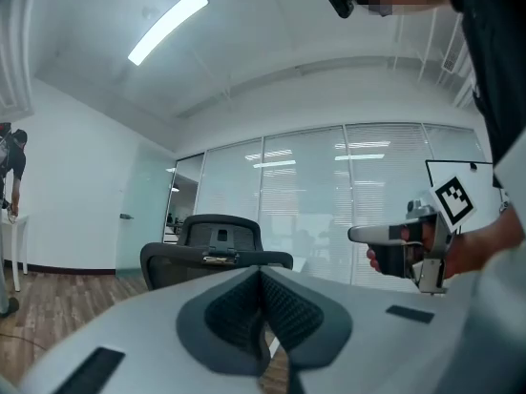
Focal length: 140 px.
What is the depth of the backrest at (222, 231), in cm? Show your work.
Real size ≈ 28.5 cm
Endpoints: (183, 228), (260, 235)
Size in the image = sqrt((260 - 183)^2 + (235 - 228)^2) = 77 px
Depth = focal length * real size / size in the image = 140 * 28.5 / 77 = 51.8 cm
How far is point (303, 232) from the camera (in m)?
1.49
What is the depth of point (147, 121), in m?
2.16
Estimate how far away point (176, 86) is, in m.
2.05
